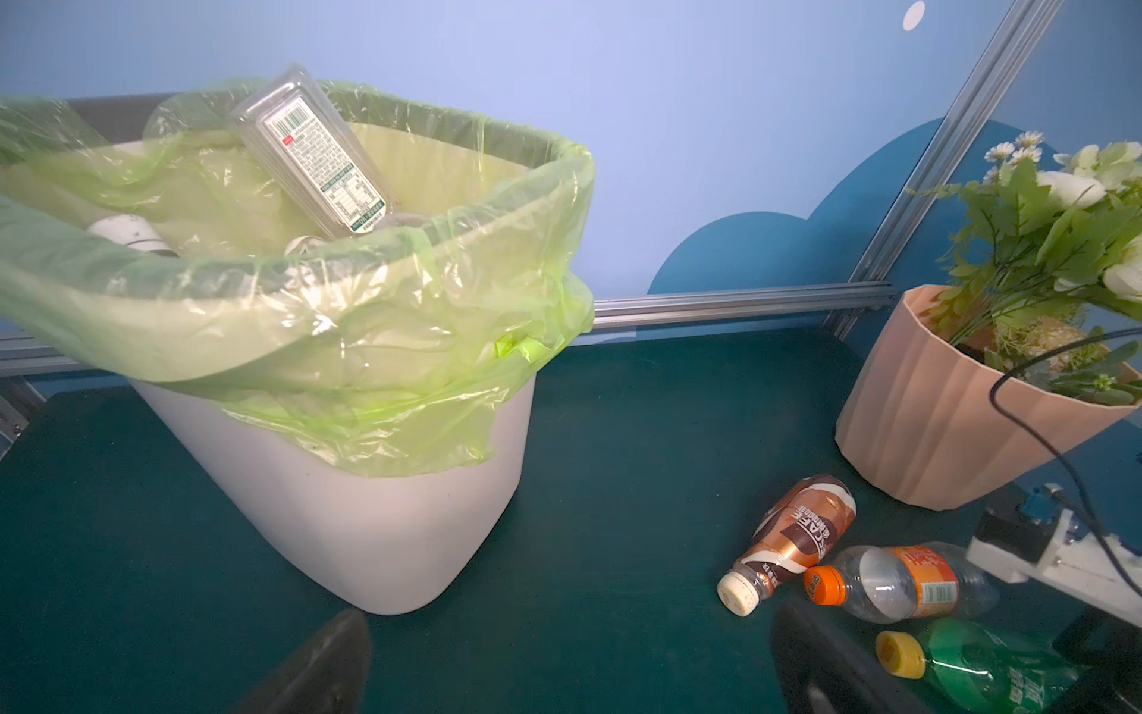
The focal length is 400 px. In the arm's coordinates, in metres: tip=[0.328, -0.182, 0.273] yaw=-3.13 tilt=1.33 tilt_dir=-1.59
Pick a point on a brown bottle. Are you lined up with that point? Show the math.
Brown bottle: at (798, 536)
Spot straight below the gripper: below the picture
Gap right in the picture ≈ 0.243 m
Gap up in the picture ≈ 0.150 m
Picture right, in the arm's axes = (cos(yaw), sin(yaw)) = (cos(-3.13), sin(-3.13)) = (-1.000, -0.012)
Picture up, in the arm's axes = (-sin(yaw), cos(yaw)) = (0.012, -1.000)
Move = gap right × picture right + gap up × picture up = 0.243 × (-1.000, -0.012) + 0.150 × (0.012, -1.000) = (-0.241, -0.153) m
Target = tip + move = (0.328, -0.182) + (-0.241, -0.153) = (0.087, -0.335) m
Distance to move = √((-0.241)² + (-0.153)²) = 0.285 m
Lined up (within 0.02 m)? 0.285 ≥ 0.02, so no
